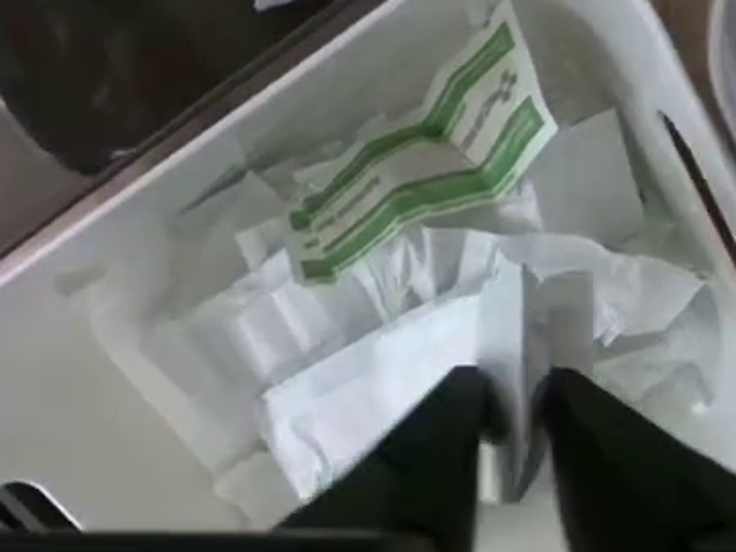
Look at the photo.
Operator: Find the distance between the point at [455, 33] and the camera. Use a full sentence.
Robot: The camera is separated from the point at [455, 33] by 146 mm.
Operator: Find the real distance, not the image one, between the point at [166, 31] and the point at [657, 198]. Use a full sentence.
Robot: A straight line from the point at [166, 31] to the point at [657, 198] would be 159 mm long.
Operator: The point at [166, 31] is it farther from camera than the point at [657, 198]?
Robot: Yep
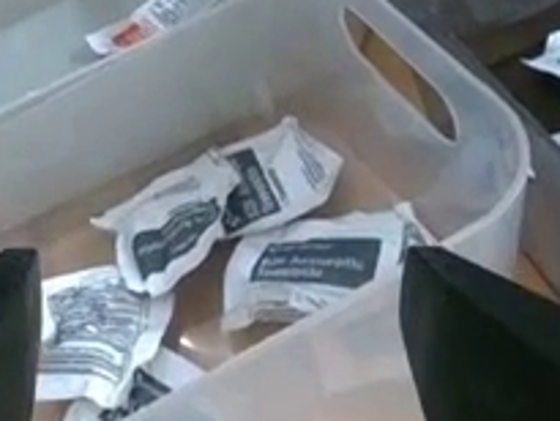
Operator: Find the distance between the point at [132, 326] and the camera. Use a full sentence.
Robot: The camera is separated from the point at [132, 326] by 266 mm.
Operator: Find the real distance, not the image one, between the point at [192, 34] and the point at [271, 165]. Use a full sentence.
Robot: A straight line from the point at [192, 34] to the point at [271, 165] would be 52 mm long.
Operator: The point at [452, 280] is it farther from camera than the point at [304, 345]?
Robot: Nope
